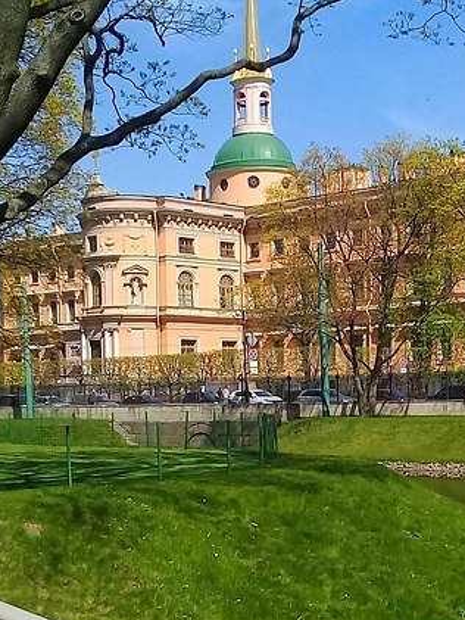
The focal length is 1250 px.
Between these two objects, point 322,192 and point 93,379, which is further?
point 93,379

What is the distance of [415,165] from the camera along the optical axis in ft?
162

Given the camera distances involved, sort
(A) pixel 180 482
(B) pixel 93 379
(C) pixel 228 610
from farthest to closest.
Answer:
(B) pixel 93 379
(A) pixel 180 482
(C) pixel 228 610

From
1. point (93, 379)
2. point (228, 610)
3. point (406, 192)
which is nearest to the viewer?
point (228, 610)

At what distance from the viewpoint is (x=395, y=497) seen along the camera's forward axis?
67.6 ft

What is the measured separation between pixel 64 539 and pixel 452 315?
39.4 meters

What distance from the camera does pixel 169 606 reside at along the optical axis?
15.7m

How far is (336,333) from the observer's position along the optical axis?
2200 inches

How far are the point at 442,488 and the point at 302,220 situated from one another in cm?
1794

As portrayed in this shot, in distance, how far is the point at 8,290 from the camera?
39632mm

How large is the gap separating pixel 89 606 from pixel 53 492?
93.5 inches

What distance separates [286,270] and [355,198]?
6.10 m

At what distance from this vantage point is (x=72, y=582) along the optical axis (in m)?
15.6

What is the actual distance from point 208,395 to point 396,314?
18.3 meters

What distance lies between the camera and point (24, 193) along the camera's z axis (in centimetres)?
1440

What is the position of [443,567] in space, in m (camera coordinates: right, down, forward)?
(3.18, 3.88, 18.44)

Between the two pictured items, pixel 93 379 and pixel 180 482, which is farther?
pixel 93 379

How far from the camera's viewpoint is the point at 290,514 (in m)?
18.7

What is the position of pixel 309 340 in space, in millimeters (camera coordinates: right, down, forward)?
(3639, 1458, 59013)

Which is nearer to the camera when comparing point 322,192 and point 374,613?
point 374,613

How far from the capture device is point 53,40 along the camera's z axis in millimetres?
13532

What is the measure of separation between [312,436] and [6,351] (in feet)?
112

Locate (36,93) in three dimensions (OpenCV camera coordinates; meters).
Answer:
(-1.97, -2.16, 13.26)
